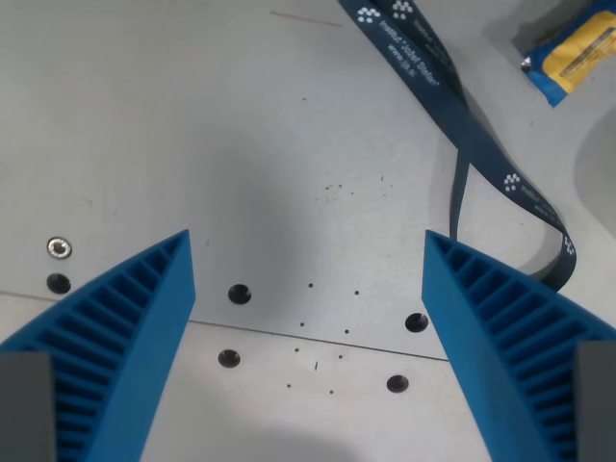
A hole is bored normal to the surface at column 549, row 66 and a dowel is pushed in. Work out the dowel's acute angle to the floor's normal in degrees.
About 17 deg
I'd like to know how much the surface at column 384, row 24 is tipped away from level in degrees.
About 3 deg
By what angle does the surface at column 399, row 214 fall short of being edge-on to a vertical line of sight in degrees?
About 90 deg
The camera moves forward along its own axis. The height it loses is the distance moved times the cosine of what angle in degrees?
About 25 deg
